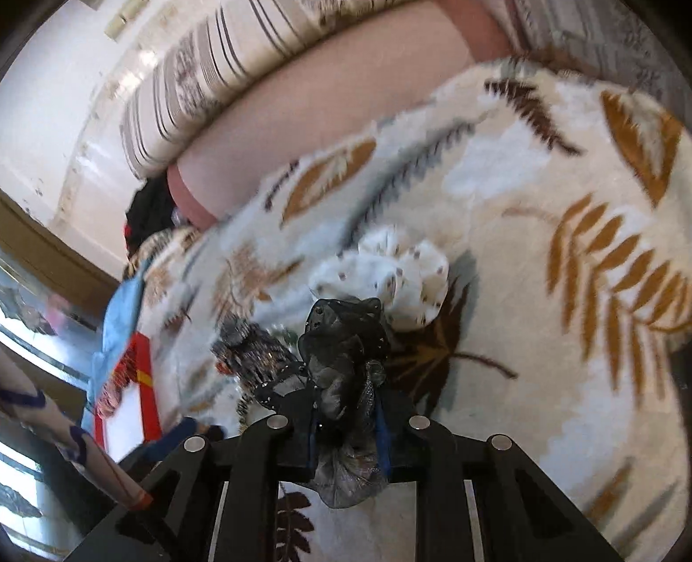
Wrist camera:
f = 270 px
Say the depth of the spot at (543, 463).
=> Its depth is about 8.6 cm.
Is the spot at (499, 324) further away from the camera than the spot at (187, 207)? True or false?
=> false
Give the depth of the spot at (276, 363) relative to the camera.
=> 19.1 cm.
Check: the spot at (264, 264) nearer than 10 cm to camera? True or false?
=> false
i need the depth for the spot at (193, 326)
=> Depth: 33.5 cm.
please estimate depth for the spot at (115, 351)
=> That's 52.6 cm.
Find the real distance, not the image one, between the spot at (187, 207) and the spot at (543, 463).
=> 73.1 cm or so.
